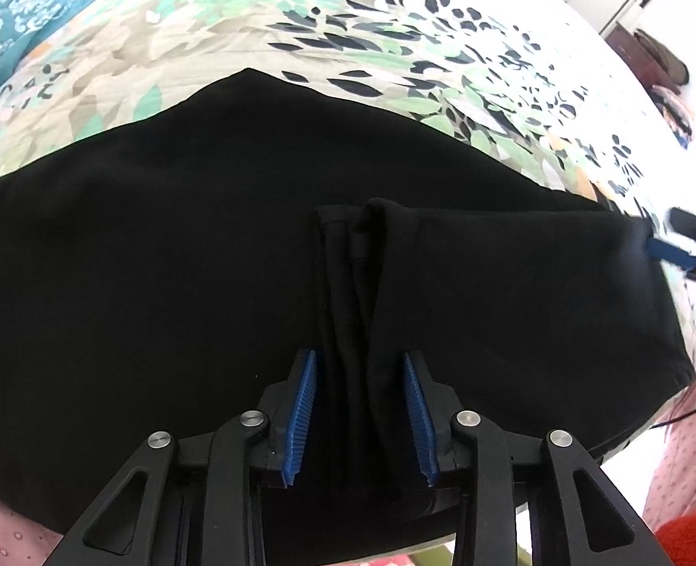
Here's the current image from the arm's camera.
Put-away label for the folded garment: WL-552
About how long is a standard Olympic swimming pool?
A standard Olympic swimming pool is 50 metres long.
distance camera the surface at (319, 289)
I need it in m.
The camera is 0.124 m from the surface at (319, 289).
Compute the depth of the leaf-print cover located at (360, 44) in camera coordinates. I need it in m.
It's roughly 0.230 m from the lens.
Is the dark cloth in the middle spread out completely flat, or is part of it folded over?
Part of the cloth is folded over on the right.
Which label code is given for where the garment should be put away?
WL-552
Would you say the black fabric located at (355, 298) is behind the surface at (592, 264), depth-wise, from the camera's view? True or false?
False.
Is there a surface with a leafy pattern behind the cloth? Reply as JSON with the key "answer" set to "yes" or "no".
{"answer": "yes"}
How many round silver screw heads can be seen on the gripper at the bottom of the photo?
Four
